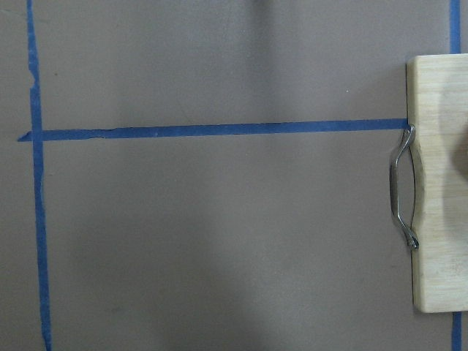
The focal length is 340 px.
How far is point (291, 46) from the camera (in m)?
0.32
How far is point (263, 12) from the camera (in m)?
0.32
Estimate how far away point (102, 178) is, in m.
0.33
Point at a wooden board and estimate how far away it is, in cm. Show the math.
Location: (437, 77)
Opposite edges: (437, 55), (437, 311)
Size in the image = 311 - 55 = 256 px
Physical size ≈ 23.7 cm
Depth = focal length * physical size / size in the image = 340 * 23.7 / 256 = 31.5 cm
